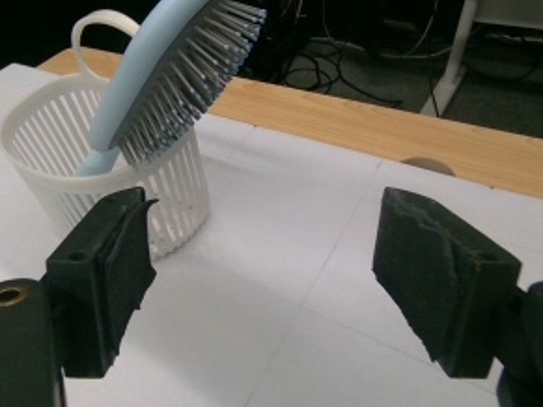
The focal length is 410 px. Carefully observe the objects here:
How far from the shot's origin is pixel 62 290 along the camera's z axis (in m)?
0.068

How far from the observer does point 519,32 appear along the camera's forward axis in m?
1.768

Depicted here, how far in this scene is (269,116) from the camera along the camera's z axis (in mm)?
430

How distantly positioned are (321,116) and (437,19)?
141.6cm

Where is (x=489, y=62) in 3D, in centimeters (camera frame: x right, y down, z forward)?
(86.6, -56.4, 171.4)

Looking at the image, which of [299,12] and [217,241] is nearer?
[217,241]

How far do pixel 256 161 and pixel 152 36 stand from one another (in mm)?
200

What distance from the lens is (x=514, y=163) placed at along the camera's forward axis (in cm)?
35.6

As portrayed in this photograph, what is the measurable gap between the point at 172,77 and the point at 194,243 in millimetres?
145

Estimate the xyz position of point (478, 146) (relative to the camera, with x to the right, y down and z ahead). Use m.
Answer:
(0.179, -0.050, 0.374)

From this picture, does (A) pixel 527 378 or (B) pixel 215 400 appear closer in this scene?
(A) pixel 527 378

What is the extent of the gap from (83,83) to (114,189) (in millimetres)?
126

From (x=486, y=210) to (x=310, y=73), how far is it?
153.4 centimetres

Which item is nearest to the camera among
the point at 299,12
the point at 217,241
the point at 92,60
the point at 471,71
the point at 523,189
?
the point at 217,241

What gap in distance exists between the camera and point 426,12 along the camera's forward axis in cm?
158.4

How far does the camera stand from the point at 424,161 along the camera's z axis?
36.5 centimetres

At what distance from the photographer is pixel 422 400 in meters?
0.214

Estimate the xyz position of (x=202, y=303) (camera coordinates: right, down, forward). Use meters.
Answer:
(-0.045, 0.065, 0.260)

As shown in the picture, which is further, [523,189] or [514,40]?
[514,40]

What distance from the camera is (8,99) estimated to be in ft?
1.532

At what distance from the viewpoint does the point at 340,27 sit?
1.799m

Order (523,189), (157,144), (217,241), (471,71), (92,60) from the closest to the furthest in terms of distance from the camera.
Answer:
(157,144) < (217,241) < (523,189) < (92,60) < (471,71)

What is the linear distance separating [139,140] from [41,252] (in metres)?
0.159
